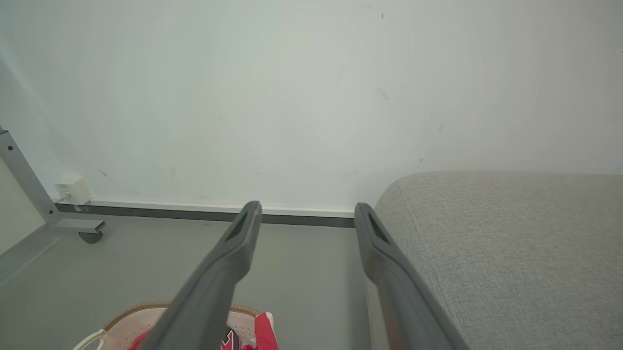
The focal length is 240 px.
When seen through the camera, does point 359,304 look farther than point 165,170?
No

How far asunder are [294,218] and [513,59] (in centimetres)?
71.1

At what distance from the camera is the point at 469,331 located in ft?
0.67

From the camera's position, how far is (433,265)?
10.65 inches

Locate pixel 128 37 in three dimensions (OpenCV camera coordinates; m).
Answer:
(-0.455, -0.390, 0.564)

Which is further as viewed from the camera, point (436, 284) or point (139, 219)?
point (139, 219)

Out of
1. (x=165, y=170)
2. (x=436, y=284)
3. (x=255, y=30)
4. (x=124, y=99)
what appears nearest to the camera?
(x=436, y=284)

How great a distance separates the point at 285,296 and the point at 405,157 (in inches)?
19.37

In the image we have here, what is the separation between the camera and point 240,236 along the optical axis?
0.292ft

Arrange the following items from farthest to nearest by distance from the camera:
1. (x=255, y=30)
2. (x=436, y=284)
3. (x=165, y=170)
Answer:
1. (x=165, y=170)
2. (x=255, y=30)
3. (x=436, y=284)

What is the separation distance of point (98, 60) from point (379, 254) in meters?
0.87

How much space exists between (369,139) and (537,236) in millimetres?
447

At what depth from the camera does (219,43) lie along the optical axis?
0.56m

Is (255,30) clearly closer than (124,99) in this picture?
Yes

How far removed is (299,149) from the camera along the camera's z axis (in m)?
0.68

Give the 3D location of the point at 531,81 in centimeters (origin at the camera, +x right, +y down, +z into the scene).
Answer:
(51.7, -26.4, 52.4)

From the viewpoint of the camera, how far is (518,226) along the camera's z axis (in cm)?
27.2

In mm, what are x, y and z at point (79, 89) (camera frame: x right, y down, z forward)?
(-663, -300, 644)

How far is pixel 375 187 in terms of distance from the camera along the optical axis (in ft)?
2.37

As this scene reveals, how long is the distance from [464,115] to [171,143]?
0.82 metres

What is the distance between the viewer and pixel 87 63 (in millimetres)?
603

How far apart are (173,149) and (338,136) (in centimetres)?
50.2

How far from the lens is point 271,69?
1.887 feet
